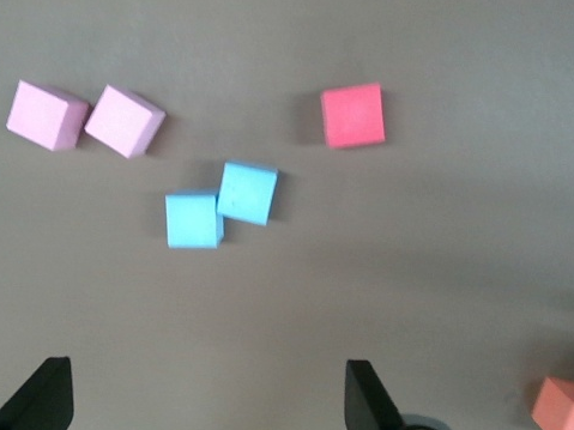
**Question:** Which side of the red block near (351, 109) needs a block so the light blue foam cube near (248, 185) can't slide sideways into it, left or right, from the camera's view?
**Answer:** Left.

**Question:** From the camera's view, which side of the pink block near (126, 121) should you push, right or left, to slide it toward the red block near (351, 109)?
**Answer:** Left.

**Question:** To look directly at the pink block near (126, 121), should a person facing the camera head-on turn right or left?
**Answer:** Right.

